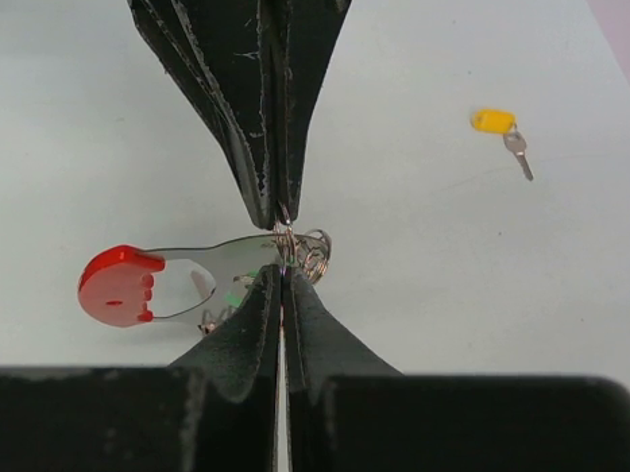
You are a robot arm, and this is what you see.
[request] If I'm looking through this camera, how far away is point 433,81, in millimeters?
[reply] 527 millimeters
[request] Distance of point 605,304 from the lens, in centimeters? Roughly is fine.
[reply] 51 centimeters
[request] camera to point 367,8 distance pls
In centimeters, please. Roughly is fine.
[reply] 53 centimeters
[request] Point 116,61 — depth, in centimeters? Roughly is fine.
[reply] 40 centimeters
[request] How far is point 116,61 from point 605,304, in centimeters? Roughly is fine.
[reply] 49 centimeters
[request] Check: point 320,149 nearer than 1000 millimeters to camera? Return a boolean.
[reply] true
